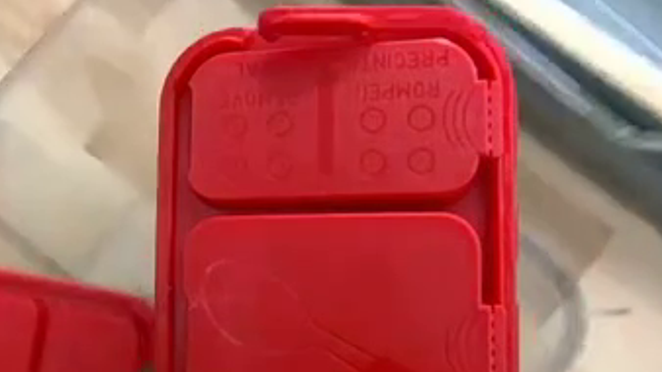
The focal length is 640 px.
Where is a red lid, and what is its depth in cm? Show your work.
Pixel: (337, 349)
Endpoints: (159, 265), (514, 265)
Apparent span = 514 − 159 = 355 px
Real span ≈ 4.6 cm
Distance = focal length × real span ÷ apparent span = 640 × 4.6 ÷ 355 = 8.3 cm
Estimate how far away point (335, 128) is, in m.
0.082
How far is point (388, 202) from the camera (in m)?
0.081
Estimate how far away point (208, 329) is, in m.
0.083
